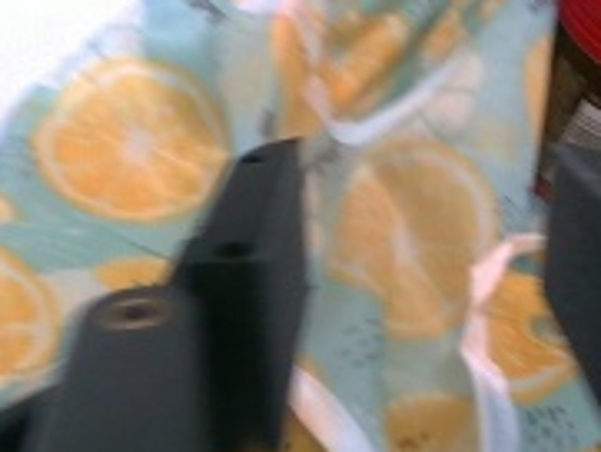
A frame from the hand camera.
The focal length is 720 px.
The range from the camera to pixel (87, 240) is 19.0 cm.
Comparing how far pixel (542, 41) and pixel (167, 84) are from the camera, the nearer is pixel (542, 41).
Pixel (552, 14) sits 18.2 cm from the camera.
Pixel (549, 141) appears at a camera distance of 20.6 cm.
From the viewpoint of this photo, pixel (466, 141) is 17.5 cm away.
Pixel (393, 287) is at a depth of 17.3 cm.
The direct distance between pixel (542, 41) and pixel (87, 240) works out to 12.7 cm.
